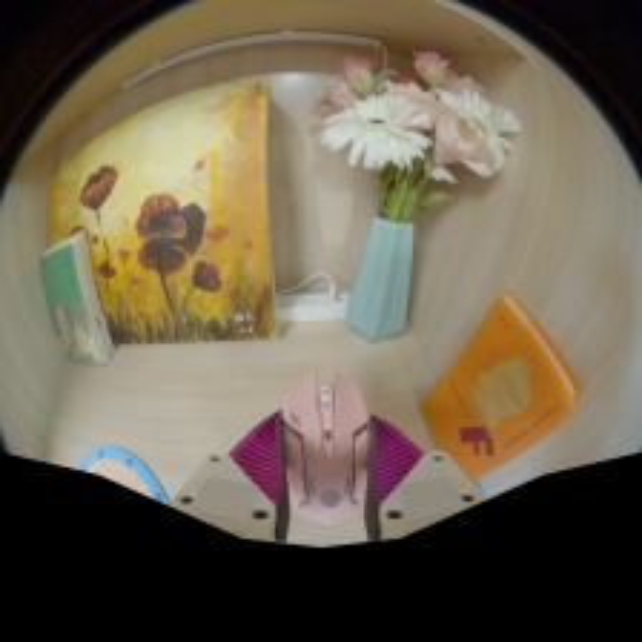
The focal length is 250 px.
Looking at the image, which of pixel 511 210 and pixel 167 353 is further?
pixel 167 353

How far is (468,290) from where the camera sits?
272 mm

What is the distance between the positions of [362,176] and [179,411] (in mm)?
446

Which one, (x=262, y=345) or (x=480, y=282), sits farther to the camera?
(x=262, y=345)

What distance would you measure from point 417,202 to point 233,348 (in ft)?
1.107

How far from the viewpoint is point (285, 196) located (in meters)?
0.360

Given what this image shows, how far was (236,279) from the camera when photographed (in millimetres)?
333

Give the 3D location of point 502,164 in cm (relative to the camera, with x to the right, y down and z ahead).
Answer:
(18.7, -16.0, 16.4)

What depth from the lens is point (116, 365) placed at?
1.083 ft

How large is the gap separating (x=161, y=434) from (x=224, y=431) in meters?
0.095

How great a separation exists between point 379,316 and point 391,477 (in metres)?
0.266

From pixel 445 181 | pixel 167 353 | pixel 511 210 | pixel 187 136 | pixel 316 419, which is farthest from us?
pixel 167 353

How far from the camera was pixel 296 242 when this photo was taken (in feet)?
1.365

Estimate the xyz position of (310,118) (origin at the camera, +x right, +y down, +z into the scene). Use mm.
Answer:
(-15, -294, 277)

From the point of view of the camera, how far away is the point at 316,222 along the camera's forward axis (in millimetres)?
397

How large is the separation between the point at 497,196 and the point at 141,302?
1.667 feet

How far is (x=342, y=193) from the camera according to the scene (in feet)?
1.205

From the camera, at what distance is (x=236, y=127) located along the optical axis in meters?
0.227

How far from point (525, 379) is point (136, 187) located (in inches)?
19.80

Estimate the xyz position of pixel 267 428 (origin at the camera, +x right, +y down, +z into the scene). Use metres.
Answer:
(-0.030, 0.060, 0.127)

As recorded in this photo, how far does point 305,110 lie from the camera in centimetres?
26.6

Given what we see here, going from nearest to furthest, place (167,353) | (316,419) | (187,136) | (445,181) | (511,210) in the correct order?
(316,419) → (511,210) → (187,136) → (445,181) → (167,353)
